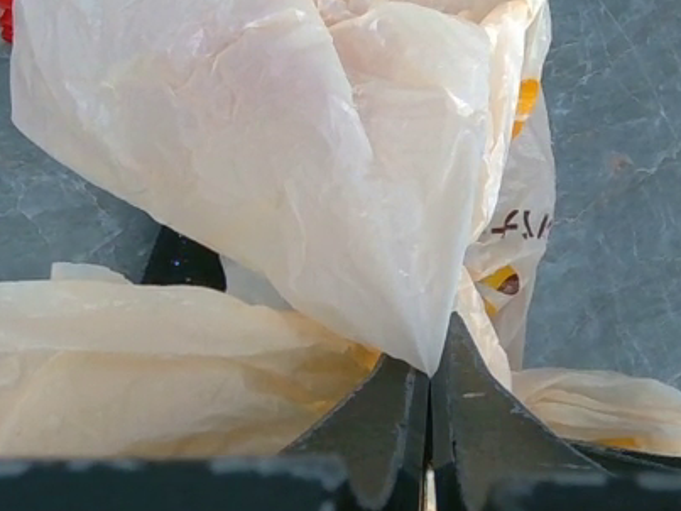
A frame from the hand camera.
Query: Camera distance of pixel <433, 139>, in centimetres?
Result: Looks like 13.3 cm.
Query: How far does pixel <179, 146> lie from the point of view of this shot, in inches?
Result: 5.3 in from the camera.
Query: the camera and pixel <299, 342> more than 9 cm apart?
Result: Yes
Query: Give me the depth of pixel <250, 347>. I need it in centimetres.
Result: The camera is 14.6 cm from pixel <250, 347>.
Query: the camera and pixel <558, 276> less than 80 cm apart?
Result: Yes
